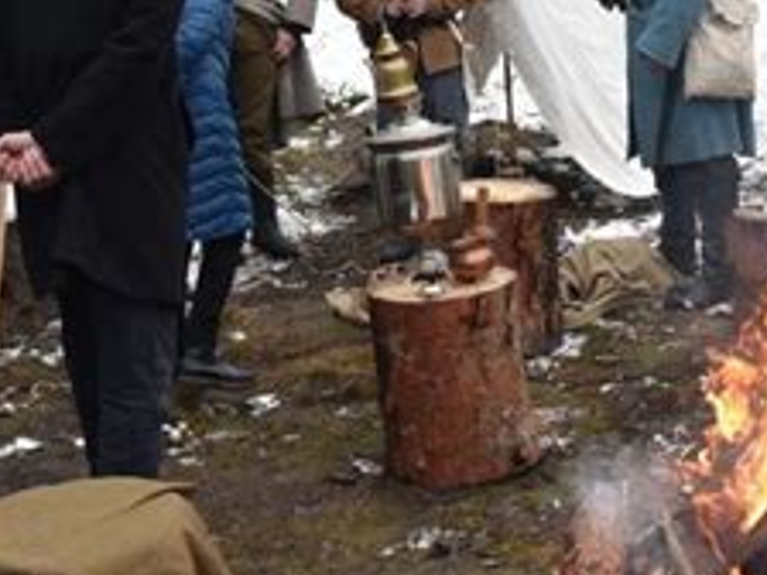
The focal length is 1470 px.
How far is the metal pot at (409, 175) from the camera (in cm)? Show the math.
Edge pixels: (416, 117), (416, 232)
Actual span ≈ 36.7 cm
Span in pixels = 232 − 117 = 115 px
Depth = focal length × actual span ÷ span in pixels = 1470 × 36.7 ÷ 115 = 469.1 cm
